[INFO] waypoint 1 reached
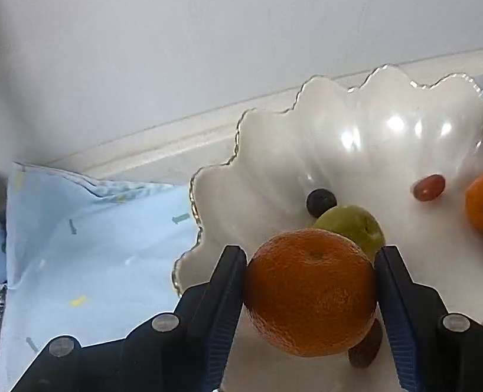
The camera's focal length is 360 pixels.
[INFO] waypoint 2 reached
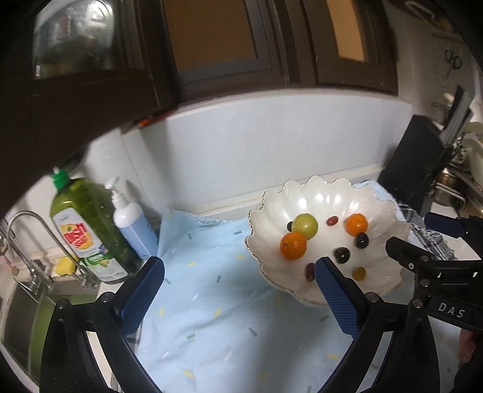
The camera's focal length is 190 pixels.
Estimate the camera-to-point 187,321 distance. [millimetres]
234 millimeters
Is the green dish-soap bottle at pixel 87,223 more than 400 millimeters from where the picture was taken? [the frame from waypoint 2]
Nope
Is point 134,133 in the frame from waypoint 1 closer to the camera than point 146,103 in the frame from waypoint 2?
Nope
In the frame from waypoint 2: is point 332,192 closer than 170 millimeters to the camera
Nope
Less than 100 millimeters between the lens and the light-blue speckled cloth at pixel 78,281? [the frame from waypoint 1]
Nope
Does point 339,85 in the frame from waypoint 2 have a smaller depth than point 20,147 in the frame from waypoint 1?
Nope
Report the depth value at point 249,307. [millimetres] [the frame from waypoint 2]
244 millimeters
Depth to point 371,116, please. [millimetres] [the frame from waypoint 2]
326 millimeters
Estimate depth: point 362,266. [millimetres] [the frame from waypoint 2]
248 millimeters
